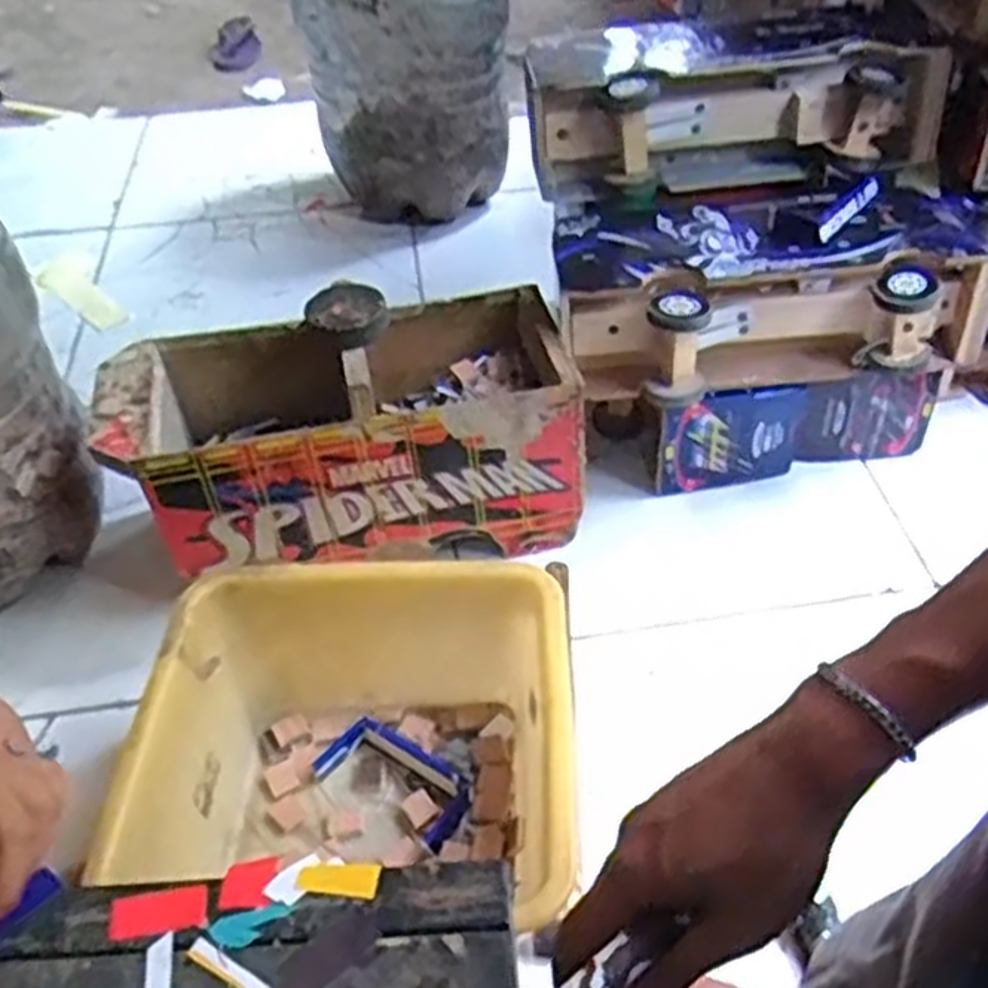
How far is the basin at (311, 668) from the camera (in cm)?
67.2
